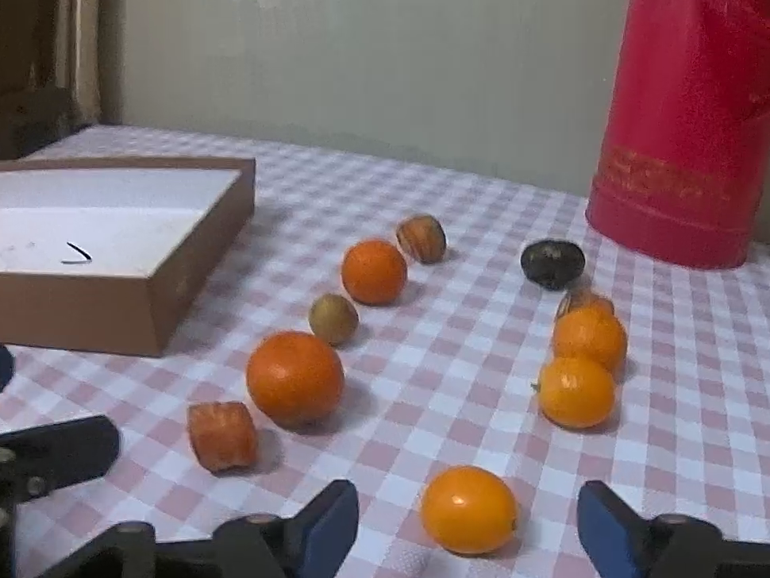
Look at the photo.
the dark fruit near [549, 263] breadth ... 41 millimetres
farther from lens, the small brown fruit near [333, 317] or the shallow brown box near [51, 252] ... the shallow brown box
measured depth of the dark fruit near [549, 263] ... 374 millimetres
